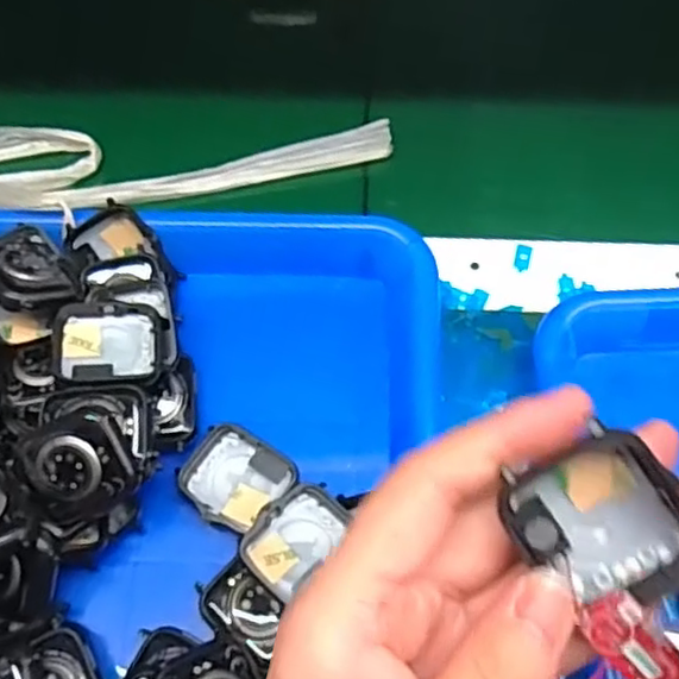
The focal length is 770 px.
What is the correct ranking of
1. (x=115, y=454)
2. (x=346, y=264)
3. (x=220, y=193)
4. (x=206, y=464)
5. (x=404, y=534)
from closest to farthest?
(x=404, y=534) → (x=115, y=454) → (x=206, y=464) → (x=346, y=264) → (x=220, y=193)

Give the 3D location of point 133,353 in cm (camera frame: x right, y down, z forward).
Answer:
(-8.6, 0.6, 31.9)

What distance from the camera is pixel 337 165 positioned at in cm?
40.7

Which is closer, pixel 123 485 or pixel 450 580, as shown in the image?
pixel 450 580

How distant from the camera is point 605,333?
1.110ft

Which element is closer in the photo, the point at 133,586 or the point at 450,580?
the point at 450,580

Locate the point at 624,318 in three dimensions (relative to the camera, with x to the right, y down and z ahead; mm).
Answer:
(125, -9, 337)

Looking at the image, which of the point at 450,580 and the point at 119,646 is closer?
the point at 450,580

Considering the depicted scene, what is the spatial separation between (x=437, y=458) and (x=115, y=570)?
0.594 ft

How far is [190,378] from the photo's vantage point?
33.1 cm

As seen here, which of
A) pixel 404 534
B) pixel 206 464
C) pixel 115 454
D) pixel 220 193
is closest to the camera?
pixel 404 534

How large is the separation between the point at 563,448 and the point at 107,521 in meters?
0.197

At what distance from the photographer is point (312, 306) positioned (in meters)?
0.367

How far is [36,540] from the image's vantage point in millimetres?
279

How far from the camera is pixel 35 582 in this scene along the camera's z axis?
28.2 centimetres

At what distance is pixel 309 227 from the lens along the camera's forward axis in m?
0.363

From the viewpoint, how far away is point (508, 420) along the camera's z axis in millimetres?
183

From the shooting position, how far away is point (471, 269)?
37.7 centimetres

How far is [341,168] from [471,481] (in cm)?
26.2

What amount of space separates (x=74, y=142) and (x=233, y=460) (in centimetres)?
20.9

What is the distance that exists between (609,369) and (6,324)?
26.5 centimetres

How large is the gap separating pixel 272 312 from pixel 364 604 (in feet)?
0.690

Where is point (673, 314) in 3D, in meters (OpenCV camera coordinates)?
(0.147, -0.011, 0.339)
